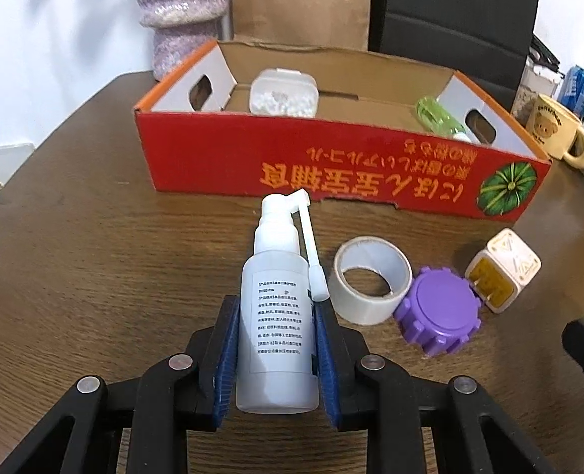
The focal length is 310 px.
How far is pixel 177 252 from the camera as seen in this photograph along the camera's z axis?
0.617 ft

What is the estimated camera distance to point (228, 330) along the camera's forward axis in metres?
0.092

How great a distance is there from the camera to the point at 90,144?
273mm

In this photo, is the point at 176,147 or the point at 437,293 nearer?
the point at 437,293

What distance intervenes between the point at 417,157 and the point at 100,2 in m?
0.578

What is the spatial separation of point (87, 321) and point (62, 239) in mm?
81

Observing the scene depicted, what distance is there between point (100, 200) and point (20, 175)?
0.466 feet

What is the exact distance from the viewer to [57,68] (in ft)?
1.408

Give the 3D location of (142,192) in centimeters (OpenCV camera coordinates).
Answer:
(-11.9, -3.4, 22.5)

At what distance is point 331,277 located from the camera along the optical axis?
0.532 ft

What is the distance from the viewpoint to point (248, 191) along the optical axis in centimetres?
22.2

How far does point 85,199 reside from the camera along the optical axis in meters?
0.215

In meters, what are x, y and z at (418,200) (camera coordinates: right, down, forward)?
(0.096, -0.027, 0.221)

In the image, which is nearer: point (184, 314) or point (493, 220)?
point (184, 314)

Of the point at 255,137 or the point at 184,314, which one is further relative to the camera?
the point at 255,137

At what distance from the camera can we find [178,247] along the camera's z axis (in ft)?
0.626

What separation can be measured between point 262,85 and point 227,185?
0.370 feet

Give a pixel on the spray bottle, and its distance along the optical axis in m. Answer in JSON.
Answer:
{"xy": [278, 332], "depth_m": 0.098}
